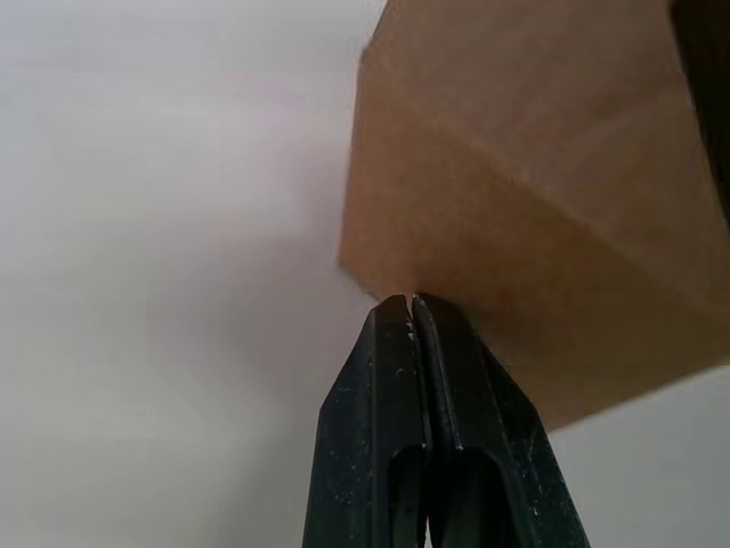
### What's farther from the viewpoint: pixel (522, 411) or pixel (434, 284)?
Pixel (434, 284)

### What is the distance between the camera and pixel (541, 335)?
7.7 cm

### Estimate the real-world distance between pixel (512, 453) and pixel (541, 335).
2.6 cm

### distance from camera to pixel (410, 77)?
6.2 cm

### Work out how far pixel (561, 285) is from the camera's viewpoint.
6.6 cm

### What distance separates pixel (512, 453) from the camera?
5.7 cm

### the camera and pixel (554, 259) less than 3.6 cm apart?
Nope

